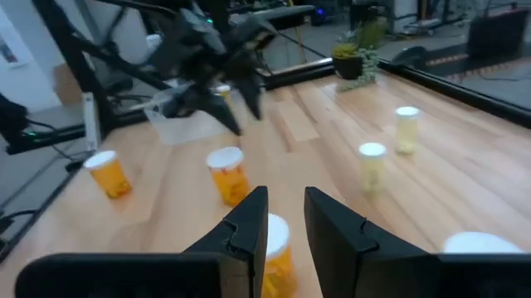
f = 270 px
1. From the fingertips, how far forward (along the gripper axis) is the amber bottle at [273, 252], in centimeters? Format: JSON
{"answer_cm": 6.3}
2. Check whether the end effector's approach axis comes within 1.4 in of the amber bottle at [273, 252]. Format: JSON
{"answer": false}
